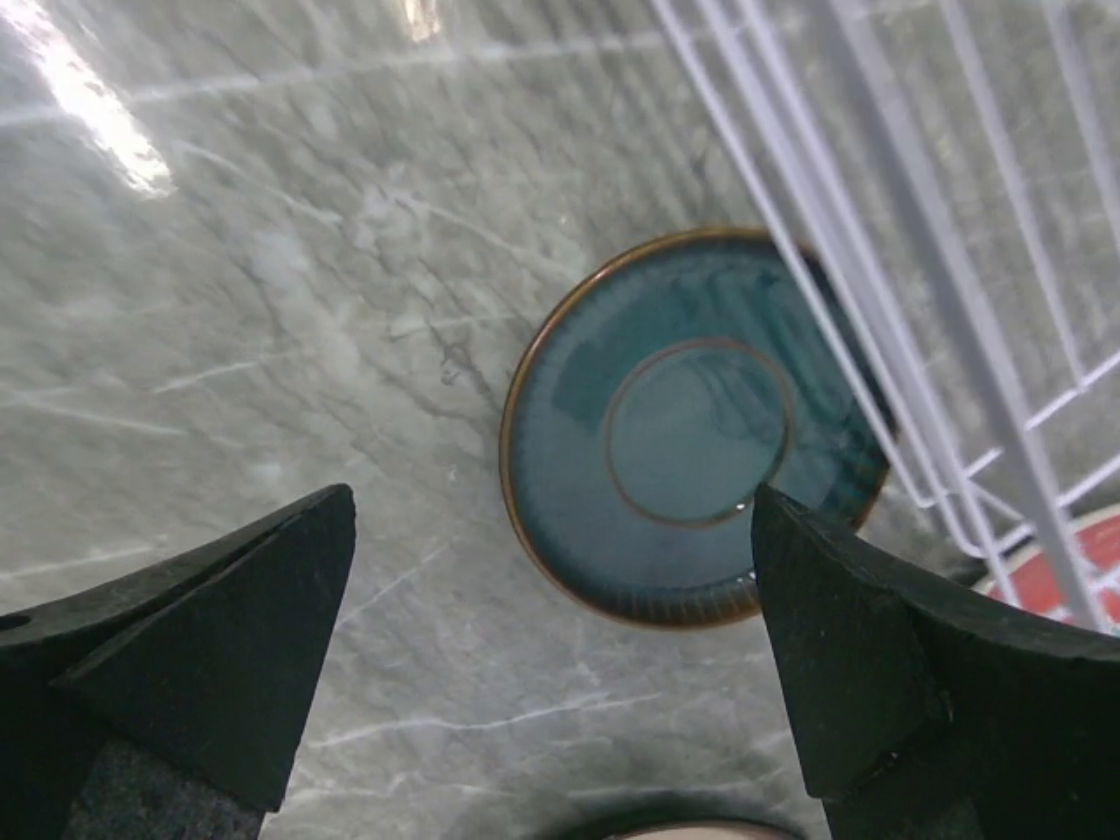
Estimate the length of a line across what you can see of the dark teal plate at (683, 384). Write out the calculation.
Physical size: about 12.5 cm
Edges: (514, 524), (834, 358)
Size in the image = sqrt((834 - 514)^2 + (524 - 358)^2) = 360 px
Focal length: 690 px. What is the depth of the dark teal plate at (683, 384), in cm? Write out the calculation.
Distance from the camera = focal length * physical size / size in the image = 690 * 12.5 / 360 = 24.0 cm
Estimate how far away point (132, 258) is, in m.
0.19
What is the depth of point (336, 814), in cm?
26.1
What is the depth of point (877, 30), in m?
0.21
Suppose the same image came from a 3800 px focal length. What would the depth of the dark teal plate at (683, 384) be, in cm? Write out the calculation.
Distance from the camera = focal length * physical size / size in the image = 3800 * 12.5 / 360 = 131.9 cm
